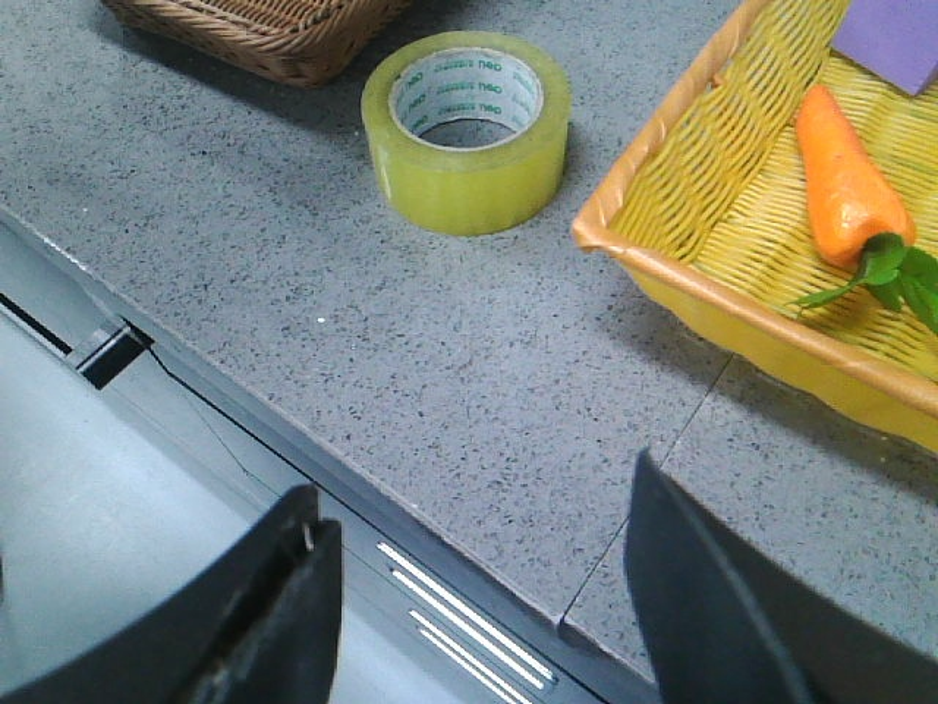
In a sideways sweep starting at the far right edge of the camera view, does the gripper line up with the carrot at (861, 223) after or before its current spot? Answer in JSON.
Answer:
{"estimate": "before"}
If someone accidentally deleted half the image and the carrot vanished, which half went, right or left? Answer in JSON.
Answer:
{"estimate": "right"}
